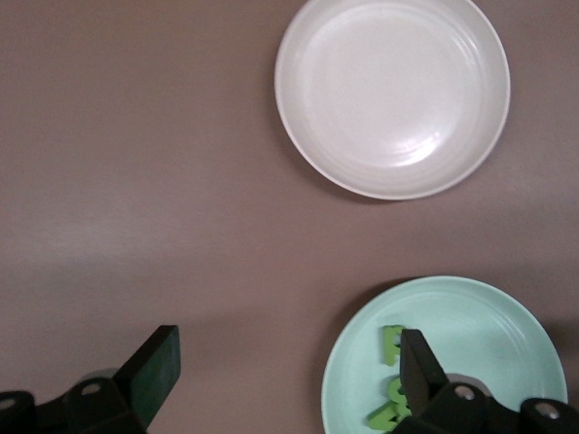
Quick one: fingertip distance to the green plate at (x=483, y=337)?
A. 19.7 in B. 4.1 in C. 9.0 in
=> C
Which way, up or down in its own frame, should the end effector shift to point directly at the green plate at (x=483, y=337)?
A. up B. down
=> B
